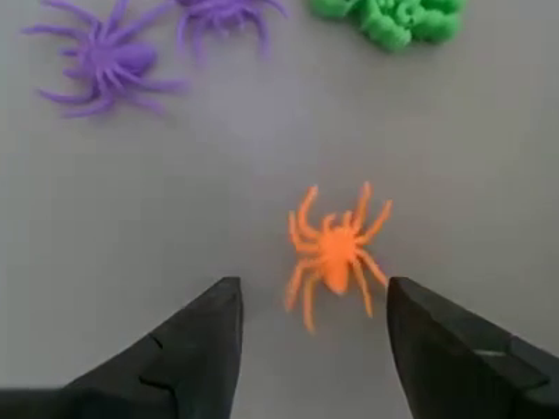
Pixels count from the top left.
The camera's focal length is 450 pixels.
Q1. Figure out the distance from the fingertips to the orange spider at (x=333, y=255).
A1. 1.2 cm

Q2. How far ahead of the fingertips, along the gripper's axis, is the green skeleton toy at (x=392, y=7)?
A2. 2.7 cm

Q3. how far left or right do the fingers have to go to be in line with the green skeleton toy at (x=392, y=7)
A3. Right by 2.0 cm

